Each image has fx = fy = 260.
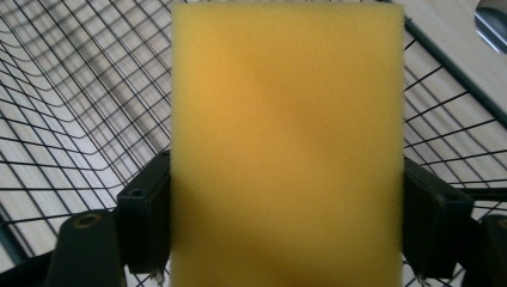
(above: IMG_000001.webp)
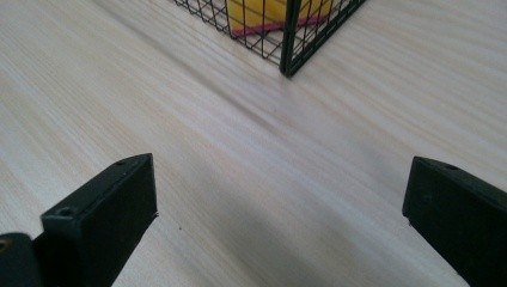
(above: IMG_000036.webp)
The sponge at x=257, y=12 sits 16.5 centimetres from the camera.
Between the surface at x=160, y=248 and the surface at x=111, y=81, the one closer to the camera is the surface at x=160, y=248.
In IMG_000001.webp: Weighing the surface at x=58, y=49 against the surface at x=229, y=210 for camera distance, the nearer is the surface at x=229, y=210.
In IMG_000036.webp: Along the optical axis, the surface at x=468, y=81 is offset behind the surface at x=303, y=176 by 2.2 centimetres.
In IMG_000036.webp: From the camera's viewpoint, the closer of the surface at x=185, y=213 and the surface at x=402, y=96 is the surface at x=185, y=213.
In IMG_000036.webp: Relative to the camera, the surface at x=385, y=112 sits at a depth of 15.3 centimetres.
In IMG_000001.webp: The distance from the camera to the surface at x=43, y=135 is 16.4 centimetres.
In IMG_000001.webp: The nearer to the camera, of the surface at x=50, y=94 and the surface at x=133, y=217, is the surface at x=133, y=217.
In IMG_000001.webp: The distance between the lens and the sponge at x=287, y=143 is 7.1 centimetres.
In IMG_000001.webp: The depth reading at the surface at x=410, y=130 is 16.1 centimetres.
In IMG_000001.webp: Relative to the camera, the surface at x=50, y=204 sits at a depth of 15.7 centimetres.
